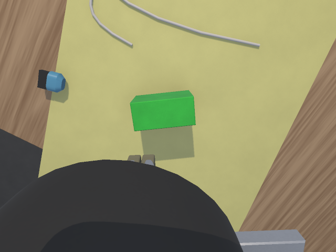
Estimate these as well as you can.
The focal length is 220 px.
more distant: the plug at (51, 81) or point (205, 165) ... point (205, 165)
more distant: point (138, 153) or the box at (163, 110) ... point (138, 153)
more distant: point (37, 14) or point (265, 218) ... point (265, 218)
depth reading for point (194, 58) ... 12 in
